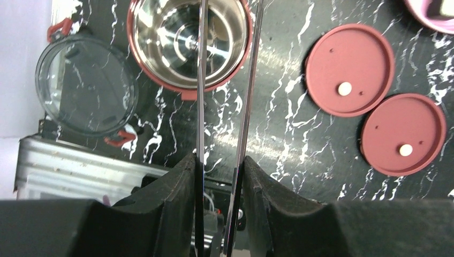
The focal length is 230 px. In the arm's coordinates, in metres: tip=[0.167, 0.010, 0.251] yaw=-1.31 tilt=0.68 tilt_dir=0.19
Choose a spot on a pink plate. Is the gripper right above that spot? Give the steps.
Pink plate: pixel (443, 26)
Going straight down, the gripper lands at: (213, 112)
Offset right in the image ≈ 0.352 m
Offset up in the image ≈ 0.134 m
Image right, in the arm's axes = (cos(yaw), sin(yaw)) = (cos(-1.31), sin(-1.31)) = (0.258, -0.966)
Image up, in the arm's axes = (-sin(yaw), cos(yaw)) = (0.966, 0.258)
Move = offset right · image right + offset up · image up = 0.352 · (0.258, -0.966) + 0.134 · (0.966, 0.258) = (0.220, -0.305) m
Goal = tip + move = (0.167, 0.010) + (0.220, -0.305) = (0.387, -0.295) m
Length of the move = √(0.220² + (-0.305)²) = 0.376 m
Lined up (within 0.02 m)? 0.376 ≥ 0.02, so no
